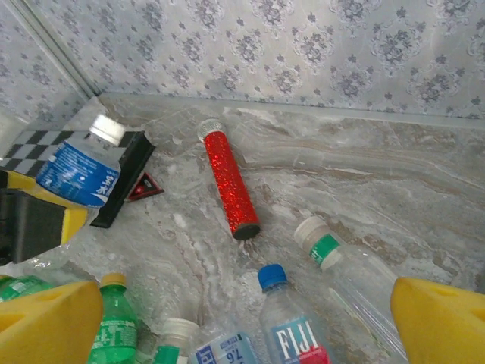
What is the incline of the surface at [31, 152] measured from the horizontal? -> 1°
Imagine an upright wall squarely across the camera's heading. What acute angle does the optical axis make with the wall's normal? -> 50°
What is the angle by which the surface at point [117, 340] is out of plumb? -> 37°
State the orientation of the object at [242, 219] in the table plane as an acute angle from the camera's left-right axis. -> 72°
